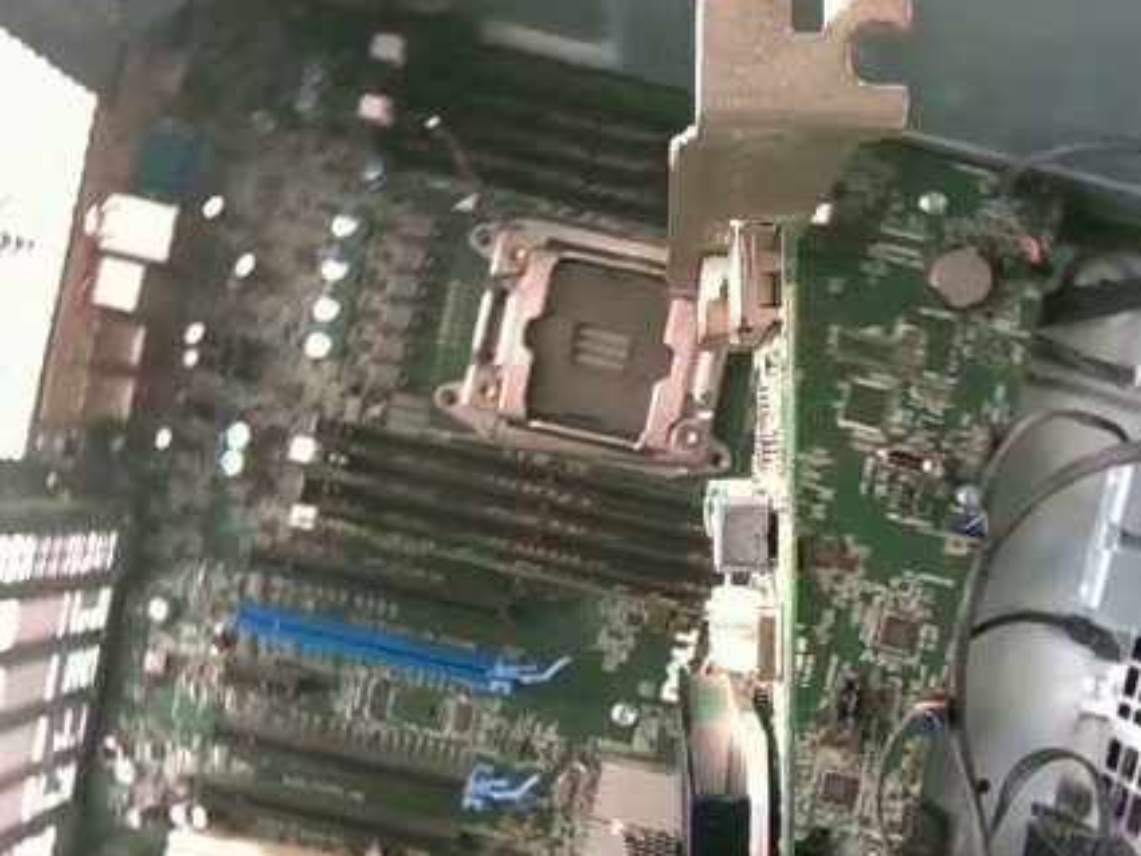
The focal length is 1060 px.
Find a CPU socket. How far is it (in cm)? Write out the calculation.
Location: (589, 363)
Edges: (478, 325), (724, 369)
Apparent span = sqrt((724 - 478)^2 + (369 - 325)^2) = 250 px
Actual span: about 8.4 cm
Distance = focal length * actual span / apparent span = 1060 * 8.4 / 250 = 35.6 cm
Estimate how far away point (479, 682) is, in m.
0.363
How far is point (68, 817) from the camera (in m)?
0.359
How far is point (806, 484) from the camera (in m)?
0.363
